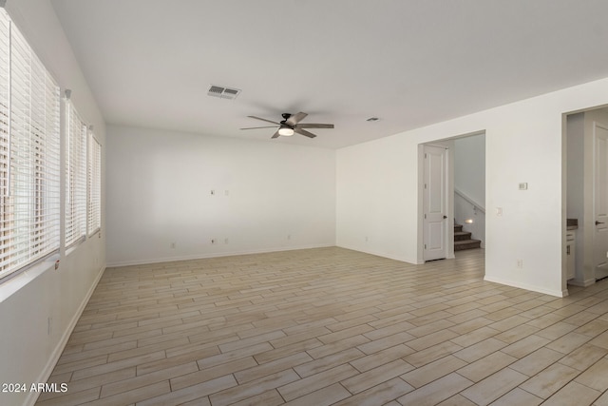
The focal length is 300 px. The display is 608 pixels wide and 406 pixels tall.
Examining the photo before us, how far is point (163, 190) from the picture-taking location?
604cm

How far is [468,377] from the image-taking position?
2.10m

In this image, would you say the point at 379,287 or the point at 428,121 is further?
the point at 428,121

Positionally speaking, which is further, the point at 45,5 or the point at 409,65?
the point at 409,65

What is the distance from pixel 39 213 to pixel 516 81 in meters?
4.75

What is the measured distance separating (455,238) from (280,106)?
18.4ft

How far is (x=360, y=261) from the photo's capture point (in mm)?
6004

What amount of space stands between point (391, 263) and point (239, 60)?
4458mm

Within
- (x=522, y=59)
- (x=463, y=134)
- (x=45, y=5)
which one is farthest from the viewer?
(x=463, y=134)

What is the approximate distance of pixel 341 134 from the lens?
622cm

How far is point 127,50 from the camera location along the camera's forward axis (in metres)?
2.82

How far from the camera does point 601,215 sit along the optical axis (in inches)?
183

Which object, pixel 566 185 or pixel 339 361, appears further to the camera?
pixel 566 185

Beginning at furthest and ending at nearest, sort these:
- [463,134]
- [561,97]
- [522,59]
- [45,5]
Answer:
1. [463,134]
2. [561,97]
3. [522,59]
4. [45,5]

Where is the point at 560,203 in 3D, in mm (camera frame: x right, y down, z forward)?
(3226, 0, 3793)

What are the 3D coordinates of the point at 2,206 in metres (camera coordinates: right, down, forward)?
(-1.57, 0.02, 1.57)

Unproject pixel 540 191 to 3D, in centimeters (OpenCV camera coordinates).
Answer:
(312, -15, 399)

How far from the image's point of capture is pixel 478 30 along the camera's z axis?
2455mm

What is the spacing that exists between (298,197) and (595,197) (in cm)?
543

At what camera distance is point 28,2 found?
5.92 ft

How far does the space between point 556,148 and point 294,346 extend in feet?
13.1

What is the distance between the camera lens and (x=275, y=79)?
347 cm

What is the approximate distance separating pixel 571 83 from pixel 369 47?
8.69 feet
